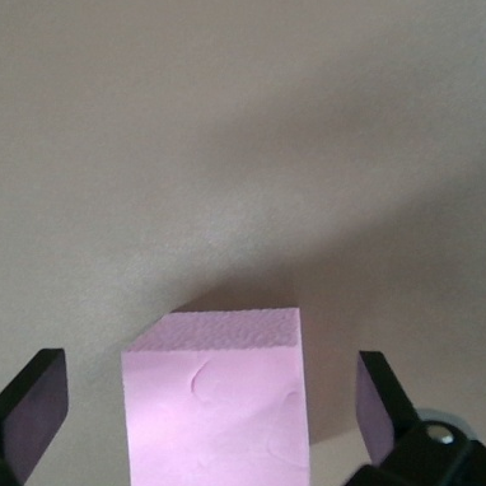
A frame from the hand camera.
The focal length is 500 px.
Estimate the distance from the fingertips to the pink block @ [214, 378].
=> The pink block @ [214, 378] is 0.2 centimetres away.
